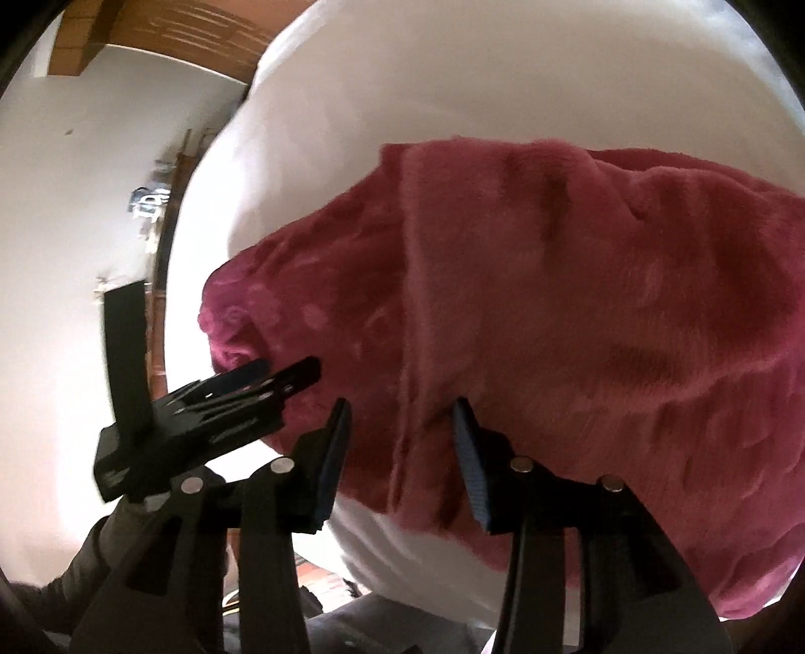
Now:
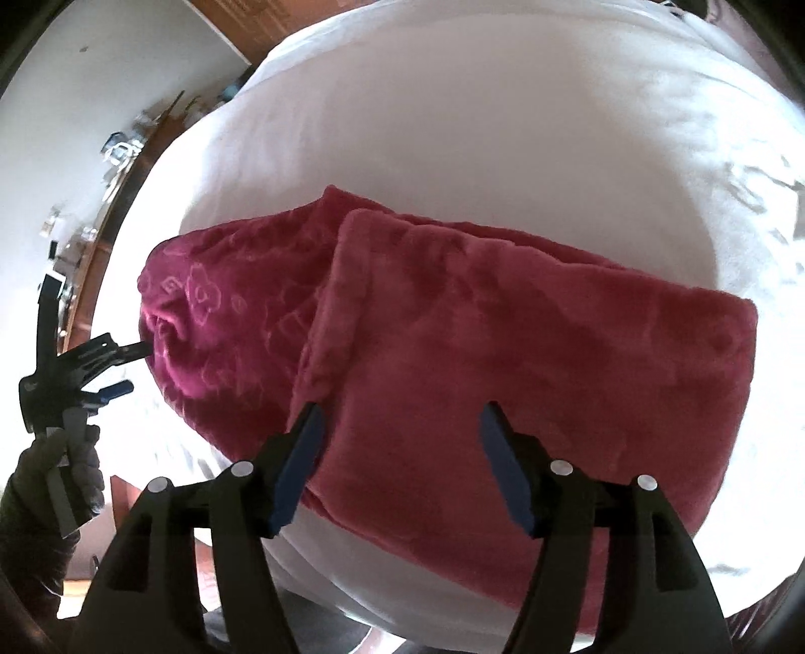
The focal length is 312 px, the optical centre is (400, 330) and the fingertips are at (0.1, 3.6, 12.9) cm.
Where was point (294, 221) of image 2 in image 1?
[352, 203]
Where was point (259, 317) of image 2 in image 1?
[341, 325]
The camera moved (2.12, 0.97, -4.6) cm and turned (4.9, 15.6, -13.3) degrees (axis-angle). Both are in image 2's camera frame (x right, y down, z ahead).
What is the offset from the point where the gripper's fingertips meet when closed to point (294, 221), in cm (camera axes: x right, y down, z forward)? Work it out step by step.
Match in image 1: (352, 203)
Lens distortion: too large to triangulate
Estimated depth ≈ 24.2 cm
Right of the camera ≈ -9.0 cm
Down from the camera ≈ -9.3 cm
From the fingertips = (right, down, depth) − fingertips = (-9.0, -9.3, 24.2) − (0.1, 3.6, 12.9) = (-9.1, -12.9, 11.3) cm
Would the fingertips close on that exact spot? no
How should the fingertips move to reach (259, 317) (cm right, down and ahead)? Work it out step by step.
Match in image 1: (341, 325)
Lens distortion: too large to triangulate
Estimated depth ≈ 24.3 cm
Right of the camera ≈ -11.8 cm
Down from the camera ≈ -1.1 cm
From the fingertips = (right, down, depth) − fingertips = (-11.8, -1.1, 24.3) − (0.1, 3.6, 12.9) = (-11.9, -4.7, 11.4) cm
Would the fingertips close on that exact spot? no
